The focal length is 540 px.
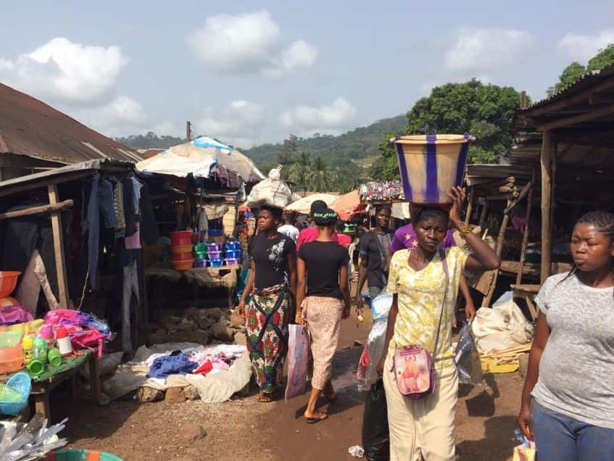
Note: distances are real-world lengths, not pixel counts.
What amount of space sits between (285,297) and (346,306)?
2.03 ft

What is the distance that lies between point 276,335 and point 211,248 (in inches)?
171

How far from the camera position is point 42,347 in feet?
15.1

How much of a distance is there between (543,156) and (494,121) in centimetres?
3194

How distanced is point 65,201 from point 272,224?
2.15 metres

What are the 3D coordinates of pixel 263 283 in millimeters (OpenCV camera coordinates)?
(-436, 531, 5429)

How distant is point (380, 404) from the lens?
11.2 ft

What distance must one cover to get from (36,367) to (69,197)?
2630mm

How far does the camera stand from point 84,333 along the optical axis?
5101mm

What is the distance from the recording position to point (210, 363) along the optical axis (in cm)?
638

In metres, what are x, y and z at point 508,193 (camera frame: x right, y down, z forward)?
(3.30, -0.61, 9.05)

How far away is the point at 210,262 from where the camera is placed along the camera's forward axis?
9.57m

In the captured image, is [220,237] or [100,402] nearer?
[100,402]

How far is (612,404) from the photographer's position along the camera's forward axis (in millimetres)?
2502

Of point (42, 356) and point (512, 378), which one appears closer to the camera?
point (42, 356)

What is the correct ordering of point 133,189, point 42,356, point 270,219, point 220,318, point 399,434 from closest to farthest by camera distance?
point 399,434
point 42,356
point 270,219
point 133,189
point 220,318

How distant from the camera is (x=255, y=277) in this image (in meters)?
5.54

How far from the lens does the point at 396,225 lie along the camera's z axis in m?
17.5

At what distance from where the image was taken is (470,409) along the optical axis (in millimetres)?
5404

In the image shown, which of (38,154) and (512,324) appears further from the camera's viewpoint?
(38,154)

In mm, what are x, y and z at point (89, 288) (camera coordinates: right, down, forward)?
(-2792, 749, 6888)

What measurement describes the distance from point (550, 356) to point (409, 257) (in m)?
0.94

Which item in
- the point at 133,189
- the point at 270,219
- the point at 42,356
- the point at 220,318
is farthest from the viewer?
the point at 220,318
